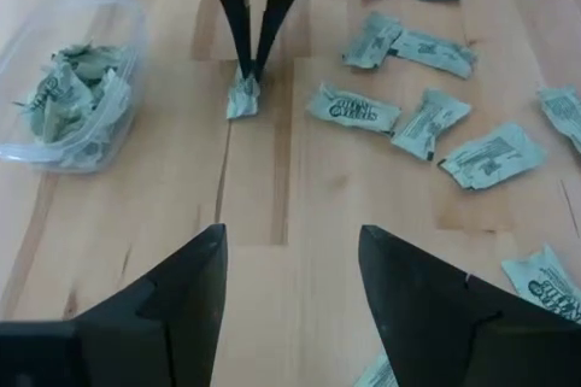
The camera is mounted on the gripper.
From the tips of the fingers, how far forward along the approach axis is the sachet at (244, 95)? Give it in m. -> 0.194 meters.
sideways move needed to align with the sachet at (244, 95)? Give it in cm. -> Probably 2.2 centimeters to the left.
